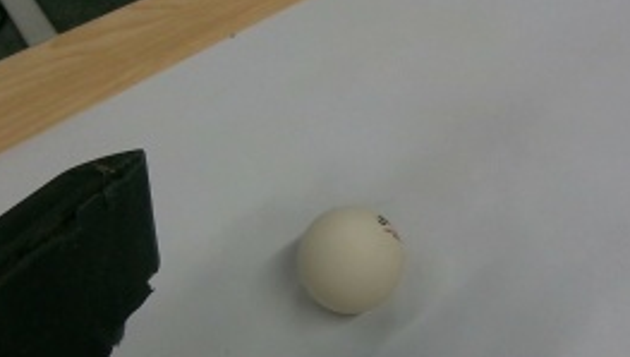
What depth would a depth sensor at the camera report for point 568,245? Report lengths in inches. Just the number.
8.5
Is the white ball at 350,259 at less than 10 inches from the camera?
yes
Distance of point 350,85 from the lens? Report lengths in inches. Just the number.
10.8
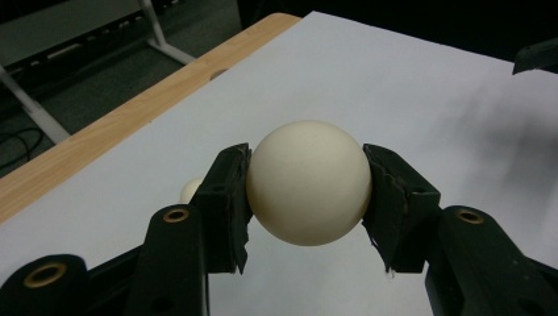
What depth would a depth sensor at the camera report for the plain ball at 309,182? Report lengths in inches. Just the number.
3.1
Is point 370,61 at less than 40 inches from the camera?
yes
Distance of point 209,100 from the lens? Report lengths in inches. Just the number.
15.9
